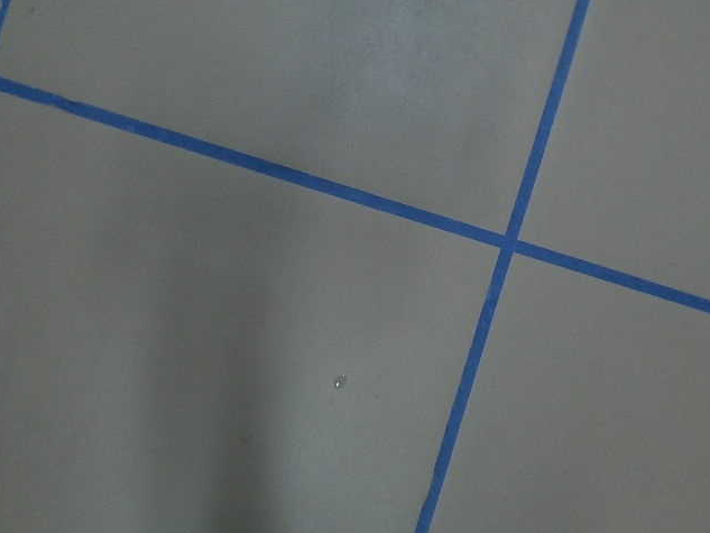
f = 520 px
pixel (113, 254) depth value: 37.1 centimetres
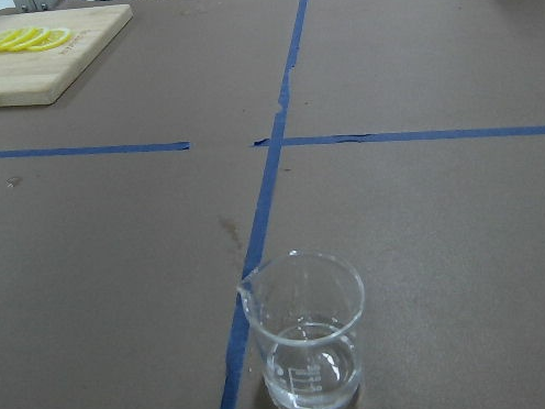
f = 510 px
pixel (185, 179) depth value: 37.8 centimetres
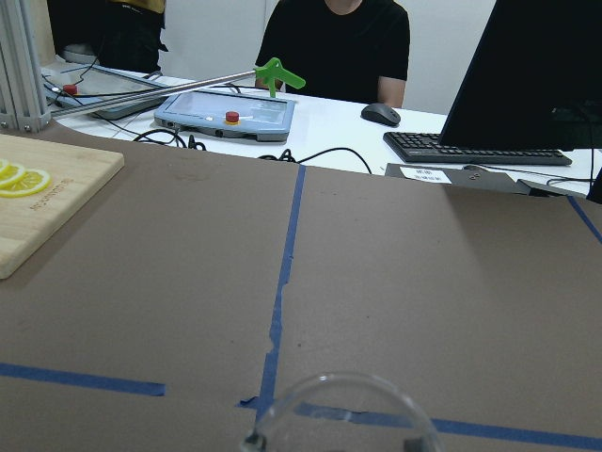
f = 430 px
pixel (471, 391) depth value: 33.9 centimetres
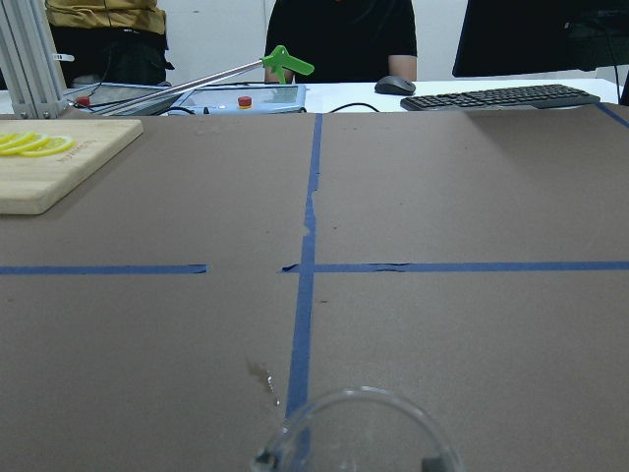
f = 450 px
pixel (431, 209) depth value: 39.6 centimetres
